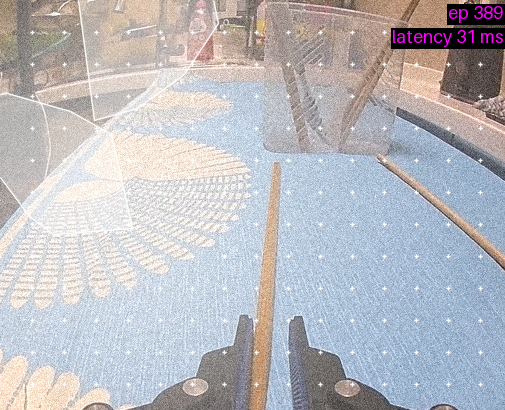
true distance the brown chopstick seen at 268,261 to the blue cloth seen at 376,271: 6 cm
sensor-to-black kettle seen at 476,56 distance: 53 cm
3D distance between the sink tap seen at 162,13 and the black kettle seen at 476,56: 100 cm
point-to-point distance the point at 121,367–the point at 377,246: 15 cm
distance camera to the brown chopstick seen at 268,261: 17 cm
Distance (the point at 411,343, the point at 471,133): 39 cm
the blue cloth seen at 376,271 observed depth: 16 cm
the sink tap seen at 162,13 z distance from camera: 99 cm
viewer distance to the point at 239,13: 122 cm
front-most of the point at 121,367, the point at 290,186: the point at 121,367
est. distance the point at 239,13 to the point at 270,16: 116 cm
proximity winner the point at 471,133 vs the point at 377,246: the point at 377,246
